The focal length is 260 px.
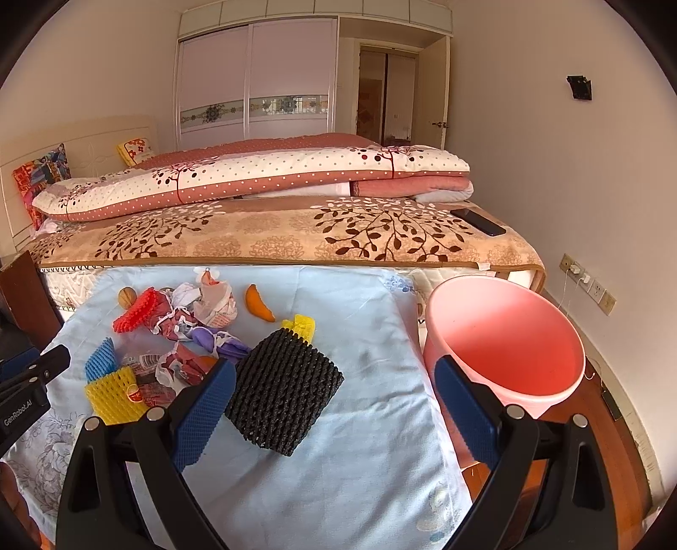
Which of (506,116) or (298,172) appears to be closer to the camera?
(298,172)

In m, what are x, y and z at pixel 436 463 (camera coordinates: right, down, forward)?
(0.077, 0.134, 0.155)

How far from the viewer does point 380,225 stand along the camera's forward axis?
1.764 feet

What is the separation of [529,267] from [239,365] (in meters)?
0.616

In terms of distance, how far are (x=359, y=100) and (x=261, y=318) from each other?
3.603 metres

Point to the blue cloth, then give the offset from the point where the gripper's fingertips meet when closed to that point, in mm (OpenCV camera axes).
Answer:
(360, 339), offset (25, 21, 154)

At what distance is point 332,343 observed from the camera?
0.919ft

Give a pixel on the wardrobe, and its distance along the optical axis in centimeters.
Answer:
(254, 85), 194.5 centimeters

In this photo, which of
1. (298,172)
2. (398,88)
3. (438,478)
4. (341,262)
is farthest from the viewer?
(398,88)

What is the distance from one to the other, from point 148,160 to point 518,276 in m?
2.233

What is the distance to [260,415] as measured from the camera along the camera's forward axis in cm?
17.3

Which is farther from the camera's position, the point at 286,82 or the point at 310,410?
the point at 286,82

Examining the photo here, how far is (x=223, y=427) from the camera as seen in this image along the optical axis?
0.609 ft

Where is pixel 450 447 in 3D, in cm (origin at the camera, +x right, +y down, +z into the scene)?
(9.3, 13.0, 16.8)

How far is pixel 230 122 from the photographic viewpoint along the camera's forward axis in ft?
7.058

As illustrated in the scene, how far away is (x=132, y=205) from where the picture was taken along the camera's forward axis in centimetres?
62.4

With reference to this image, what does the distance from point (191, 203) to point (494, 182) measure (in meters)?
1.946

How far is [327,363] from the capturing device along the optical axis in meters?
0.220

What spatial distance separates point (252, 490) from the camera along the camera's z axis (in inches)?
5.60
